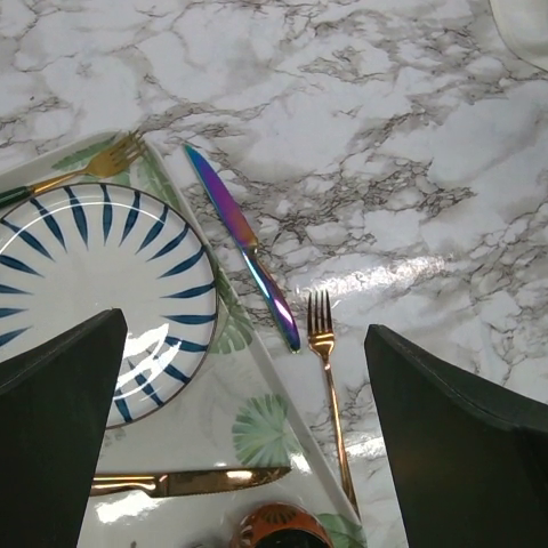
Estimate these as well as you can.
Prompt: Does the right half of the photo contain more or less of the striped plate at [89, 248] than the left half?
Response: less

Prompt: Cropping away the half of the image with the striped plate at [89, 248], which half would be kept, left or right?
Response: right

